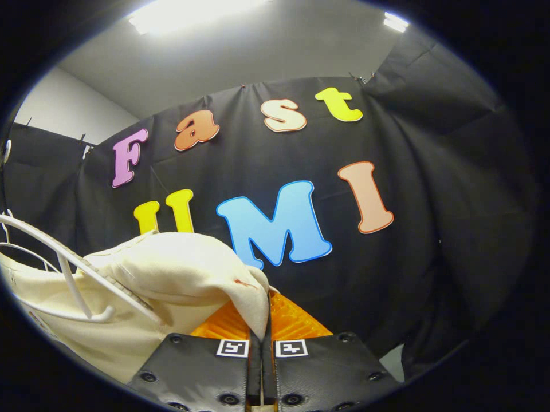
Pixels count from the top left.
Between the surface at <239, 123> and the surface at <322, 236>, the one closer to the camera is the surface at <322, 236>.
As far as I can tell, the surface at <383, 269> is 56.9cm from the camera.
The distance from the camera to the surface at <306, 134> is 69.8cm.
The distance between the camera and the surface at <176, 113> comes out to 74.2cm.
